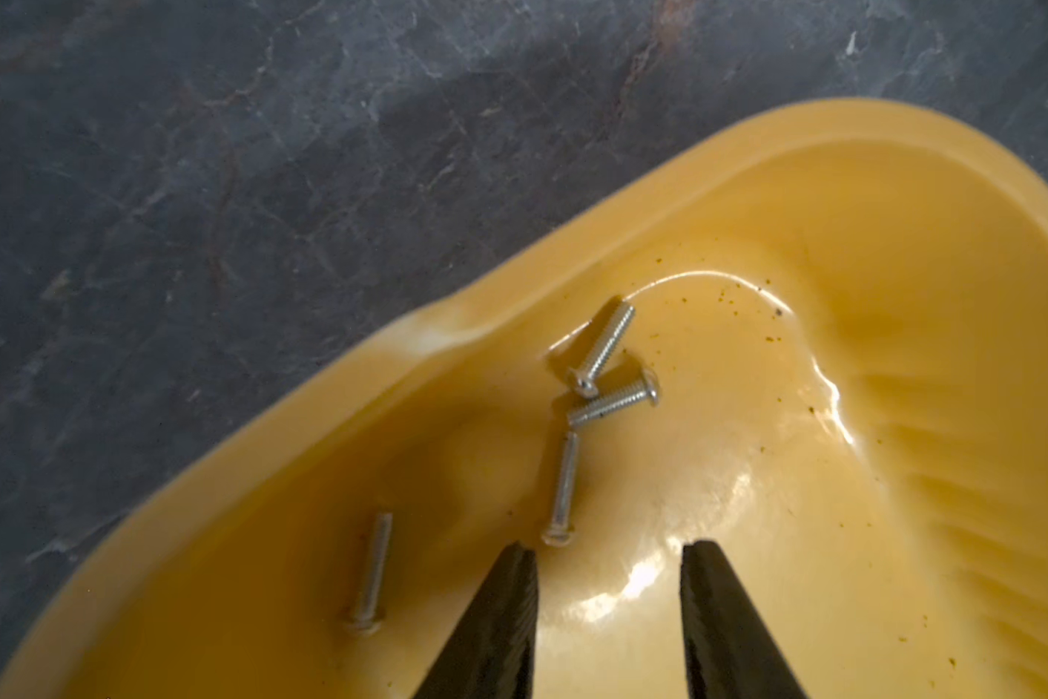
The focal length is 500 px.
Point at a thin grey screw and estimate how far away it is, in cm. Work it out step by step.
Pixel: (582, 376)
Endpoints: (579, 394), (621, 300)
Size in the image = sqrt((621 - 579)^2 + (394 - 300)^2) = 103 px
Real size ≈ 2.4 cm
Distance from the camera = focal length * real size / size in the image = 500 * 2.4 / 103 = 11.7 cm
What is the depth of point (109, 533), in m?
0.10
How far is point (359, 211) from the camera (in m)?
0.12
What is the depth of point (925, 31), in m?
0.15
